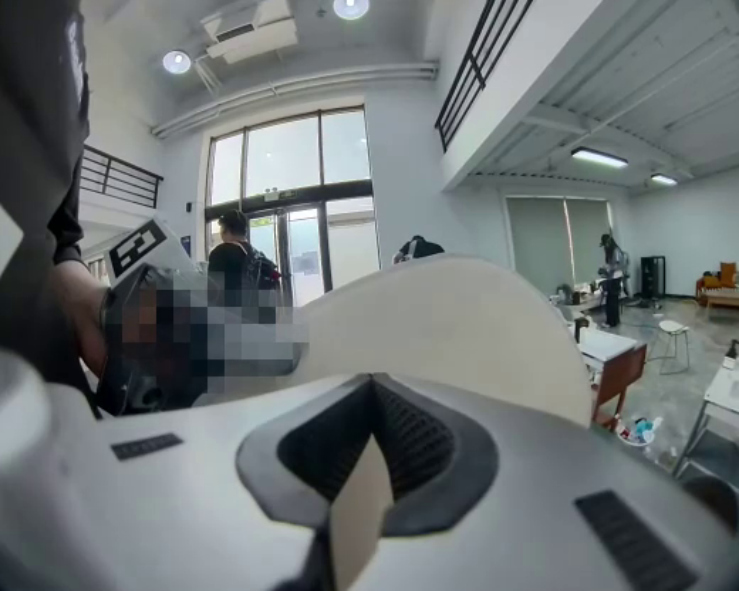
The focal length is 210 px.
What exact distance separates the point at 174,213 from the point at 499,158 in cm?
625.0

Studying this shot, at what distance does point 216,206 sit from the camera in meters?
3.567

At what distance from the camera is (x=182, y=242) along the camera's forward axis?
3447 millimetres

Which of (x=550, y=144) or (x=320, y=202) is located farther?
(x=320, y=202)

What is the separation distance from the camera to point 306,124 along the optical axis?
3401 mm

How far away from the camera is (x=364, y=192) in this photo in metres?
3.535

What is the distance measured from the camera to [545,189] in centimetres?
336.5

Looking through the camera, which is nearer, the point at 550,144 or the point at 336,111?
the point at 550,144

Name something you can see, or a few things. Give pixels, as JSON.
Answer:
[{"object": "cushion", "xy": [456, 318]}]

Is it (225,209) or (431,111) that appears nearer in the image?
(431,111)

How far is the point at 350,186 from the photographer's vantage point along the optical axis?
3.520 m

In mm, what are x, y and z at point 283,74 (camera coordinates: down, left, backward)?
(-4175, 1685, -2667)

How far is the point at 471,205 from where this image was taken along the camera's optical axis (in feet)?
10.948

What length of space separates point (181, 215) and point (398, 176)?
4.461 meters

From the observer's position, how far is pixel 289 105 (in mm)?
3082

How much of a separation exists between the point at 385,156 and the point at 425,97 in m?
1.626

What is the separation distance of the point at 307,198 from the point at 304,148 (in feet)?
3.560

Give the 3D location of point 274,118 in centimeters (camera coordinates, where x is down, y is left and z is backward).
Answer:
(-363.3, 200.5, -335.2)
